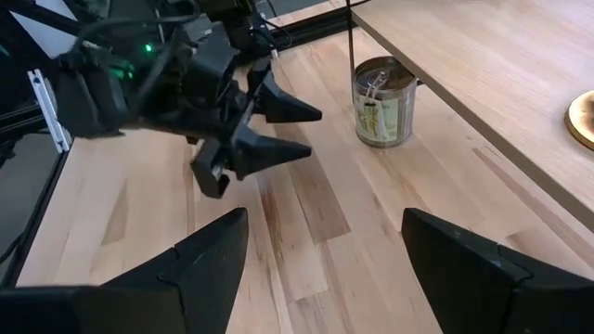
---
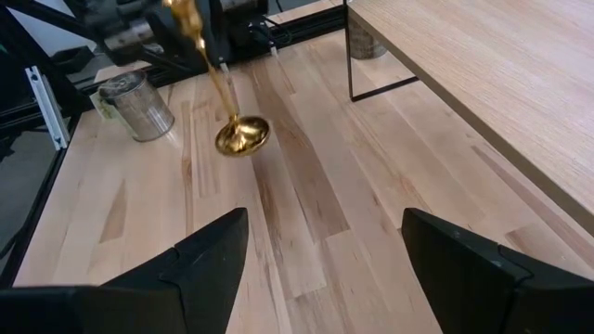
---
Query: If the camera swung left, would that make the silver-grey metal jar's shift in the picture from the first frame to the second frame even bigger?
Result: no
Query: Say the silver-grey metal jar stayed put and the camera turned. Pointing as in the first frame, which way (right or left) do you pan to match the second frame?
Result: right
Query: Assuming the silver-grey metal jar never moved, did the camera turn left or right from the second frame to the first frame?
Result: left
